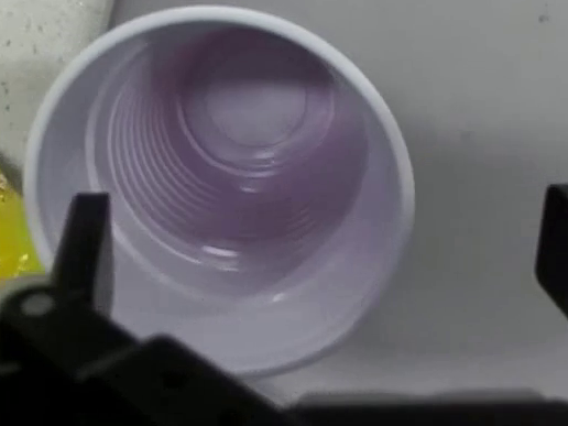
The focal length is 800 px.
depth from camera for the spot at pixel [19, 101]
304 mm
Is the spot at pixel [313, 86] nearer than 200 mm to the camera or not? Yes or no?
no
Taking depth into account, what's the distance between the spot at pixel [429, 189] and the spot at pixel [85, 14]?
146 mm
